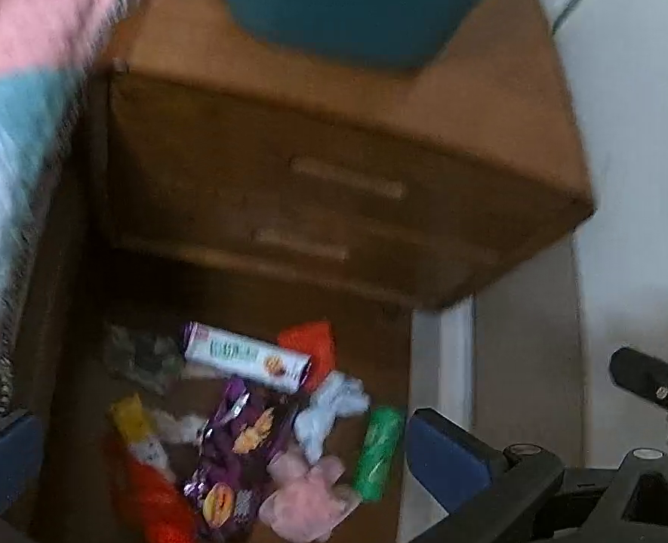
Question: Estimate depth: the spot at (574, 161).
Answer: Around 51.5 cm.

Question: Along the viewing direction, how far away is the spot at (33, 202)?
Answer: Around 35.0 cm.

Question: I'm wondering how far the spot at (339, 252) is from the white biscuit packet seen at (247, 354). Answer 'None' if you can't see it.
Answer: Around 20.4 cm.

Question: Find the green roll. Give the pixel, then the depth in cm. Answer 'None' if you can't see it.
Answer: (377, 453), 81.1 cm

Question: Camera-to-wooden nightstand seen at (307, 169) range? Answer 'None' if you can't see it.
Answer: Around 51.3 cm.

